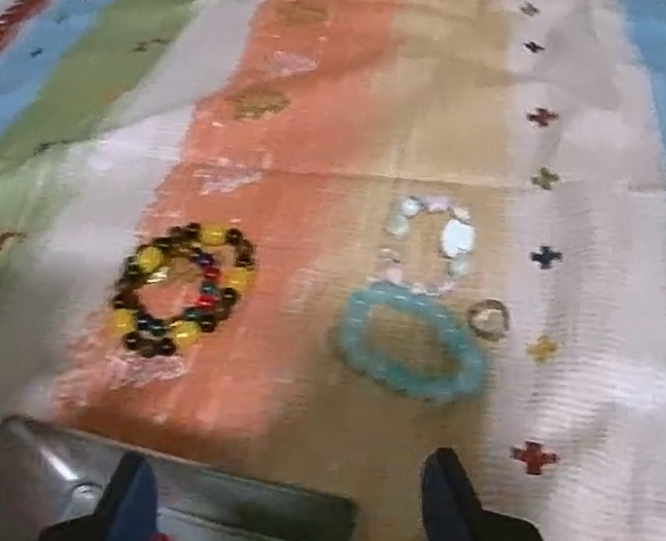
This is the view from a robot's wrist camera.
the point at column 416, row 94 depth estimate = 421 mm
the point at column 655, row 455 depth estimate = 241 mm
the point at column 76, row 284 depth estimate = 344 mm
the point at column 133, row 73 depth estimate = 491 mm
the point at column 282, row 351 depth estimate = 302 mm
the point at column 292, row 1 depth estimate = 532 mm
